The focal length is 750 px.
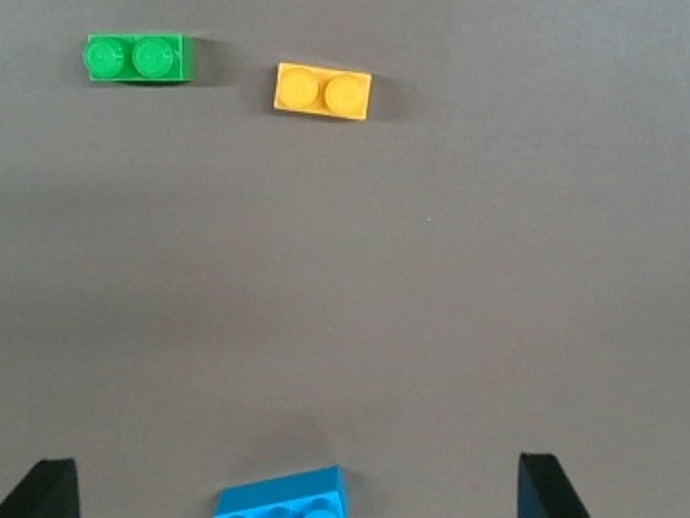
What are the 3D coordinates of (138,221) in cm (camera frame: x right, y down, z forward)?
(-15.2, -2.8, 54.7)

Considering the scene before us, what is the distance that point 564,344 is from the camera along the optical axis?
1.871ft

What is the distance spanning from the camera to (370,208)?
54.5cm

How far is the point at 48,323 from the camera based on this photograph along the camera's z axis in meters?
0.565

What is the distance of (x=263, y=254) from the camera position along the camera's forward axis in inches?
21.78

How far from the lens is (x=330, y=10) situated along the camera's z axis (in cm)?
51.0

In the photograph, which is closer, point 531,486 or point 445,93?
point 531,486

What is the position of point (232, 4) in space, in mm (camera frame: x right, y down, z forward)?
(-79, -179, 509)

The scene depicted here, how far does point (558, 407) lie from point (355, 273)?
189 millimetres

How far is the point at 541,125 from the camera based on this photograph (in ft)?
1.738

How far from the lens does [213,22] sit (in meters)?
0.512

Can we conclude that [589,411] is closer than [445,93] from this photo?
No

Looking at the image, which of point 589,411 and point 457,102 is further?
point 589,411

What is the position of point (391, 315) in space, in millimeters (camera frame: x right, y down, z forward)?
(35, 41, 565)

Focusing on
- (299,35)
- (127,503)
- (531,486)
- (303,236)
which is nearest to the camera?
(531,486)

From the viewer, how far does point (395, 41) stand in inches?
20.28

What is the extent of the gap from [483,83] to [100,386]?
36.6 centimetres

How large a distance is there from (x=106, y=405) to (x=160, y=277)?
4.38 inches

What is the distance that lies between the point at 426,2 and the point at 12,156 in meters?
0.318

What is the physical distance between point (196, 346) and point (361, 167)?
0.603 feet

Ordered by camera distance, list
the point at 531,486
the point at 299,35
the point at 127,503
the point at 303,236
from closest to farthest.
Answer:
the point at 531,486 < the point at 299,35 < the point at 303,236 < the point at 127,503

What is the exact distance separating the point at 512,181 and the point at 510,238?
0.141 feet

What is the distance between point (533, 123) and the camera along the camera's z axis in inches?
20.85
